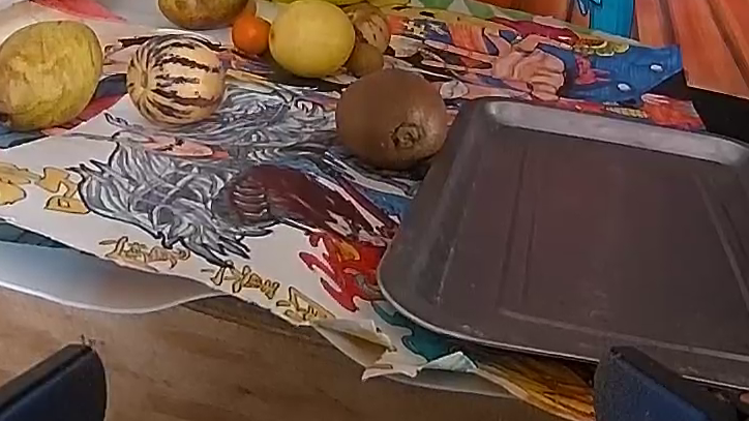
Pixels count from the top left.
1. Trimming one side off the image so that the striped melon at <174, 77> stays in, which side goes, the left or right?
right
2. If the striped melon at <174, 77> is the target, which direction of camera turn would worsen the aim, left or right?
right
